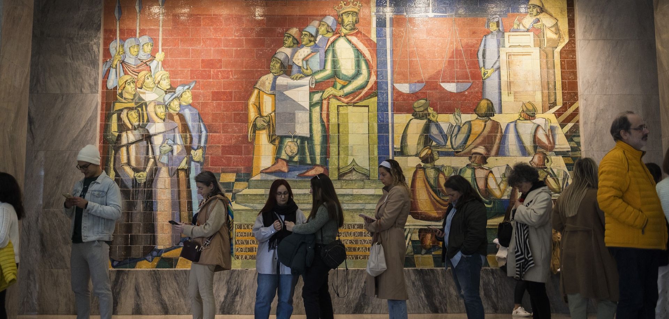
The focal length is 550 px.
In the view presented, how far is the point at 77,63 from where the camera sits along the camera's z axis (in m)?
7.73

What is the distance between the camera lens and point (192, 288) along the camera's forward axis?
5289mm

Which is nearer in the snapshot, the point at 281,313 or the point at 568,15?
the point at 281,313

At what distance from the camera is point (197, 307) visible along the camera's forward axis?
17.4ft

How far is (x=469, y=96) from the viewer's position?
25.7ft

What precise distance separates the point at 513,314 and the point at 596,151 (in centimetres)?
256

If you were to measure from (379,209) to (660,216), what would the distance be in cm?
233

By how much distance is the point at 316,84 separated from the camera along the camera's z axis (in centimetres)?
782

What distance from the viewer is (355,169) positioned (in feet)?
25.3

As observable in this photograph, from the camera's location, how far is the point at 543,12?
8.00 metres

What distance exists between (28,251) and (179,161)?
2322 millimetres

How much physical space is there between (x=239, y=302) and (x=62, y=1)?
490cm

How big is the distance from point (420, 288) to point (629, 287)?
12.6 feet

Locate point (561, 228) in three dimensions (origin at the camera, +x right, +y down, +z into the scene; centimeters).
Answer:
(202, 61, 493)

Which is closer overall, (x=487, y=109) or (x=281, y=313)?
(x=281, y=313)

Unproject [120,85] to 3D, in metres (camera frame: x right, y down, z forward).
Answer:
(-3.00, -1.03, 7.76)

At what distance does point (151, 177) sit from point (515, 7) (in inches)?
224

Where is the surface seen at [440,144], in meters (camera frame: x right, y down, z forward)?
(1.49, -0.21, 7.73)

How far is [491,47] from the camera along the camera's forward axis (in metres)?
7.92

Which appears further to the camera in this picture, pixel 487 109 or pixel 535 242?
pixel 487 109

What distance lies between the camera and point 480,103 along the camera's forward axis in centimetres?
782
